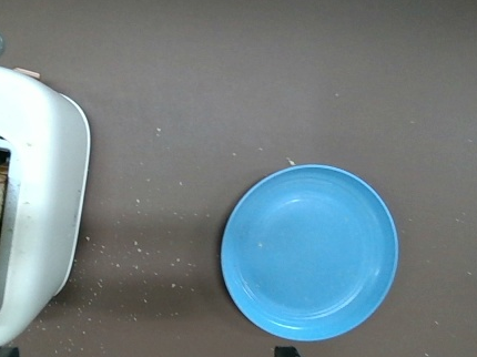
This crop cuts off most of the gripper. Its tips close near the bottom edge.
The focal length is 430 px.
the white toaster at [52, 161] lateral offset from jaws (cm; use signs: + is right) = -8.4
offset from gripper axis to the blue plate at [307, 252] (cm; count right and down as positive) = (16.2, 3.4)
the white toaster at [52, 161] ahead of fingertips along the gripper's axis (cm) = 17.0
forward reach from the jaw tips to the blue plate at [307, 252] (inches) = 12.9
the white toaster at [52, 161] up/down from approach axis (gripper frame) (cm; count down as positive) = -7.2
